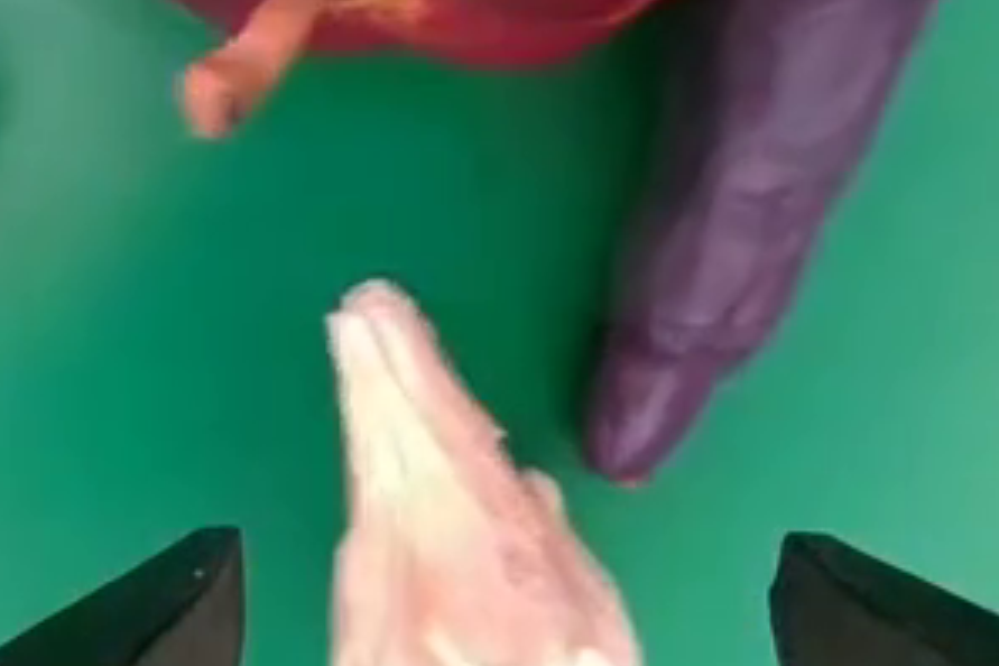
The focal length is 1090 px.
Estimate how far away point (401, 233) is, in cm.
15.1
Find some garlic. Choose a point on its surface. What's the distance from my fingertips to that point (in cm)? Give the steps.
Where the fingertips would meet: pixel (477, 583), depth ≈ 11.0 cm
Garlic: pixel (489, 660), depth ≈ 12.5 cm
Forward = object depth - fingertip depth = 12.5 - 11.0 = 1.5 cm
Right of the fingertips ≈ 0.3 cm
Down from the fingertips ≈ 1.2 cm
Total distance = √(forward² + right² + down²) = √(1.5² + 0.3² + 1.2²) = 1.9 cm
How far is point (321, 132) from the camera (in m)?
0.15
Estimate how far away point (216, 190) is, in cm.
14.7
